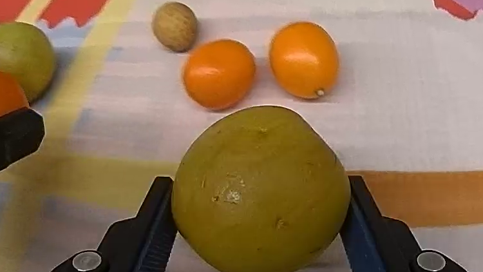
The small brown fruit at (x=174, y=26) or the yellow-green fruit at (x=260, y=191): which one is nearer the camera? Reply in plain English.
That's the yellow-green fruit.
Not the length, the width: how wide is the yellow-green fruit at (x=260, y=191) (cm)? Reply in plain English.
The yellow-green fruit at (x=260, y=191): about 4.4 centimeters.
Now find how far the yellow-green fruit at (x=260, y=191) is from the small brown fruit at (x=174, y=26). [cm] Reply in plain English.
13.8 centimeters or so.
